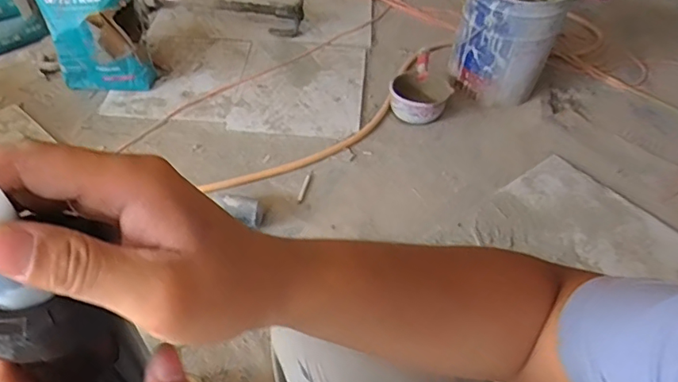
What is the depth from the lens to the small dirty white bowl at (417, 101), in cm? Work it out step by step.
Opposite edges: (388, 94), (452, 94)
True size across the view ≈ 19.1 cm
Size in the image = 452 − 388 = 64 px
Focal length ≈ 510 px
Distance = focal length × true size / size in the image = 510 × 19.1 / 64 = 152.2 cm
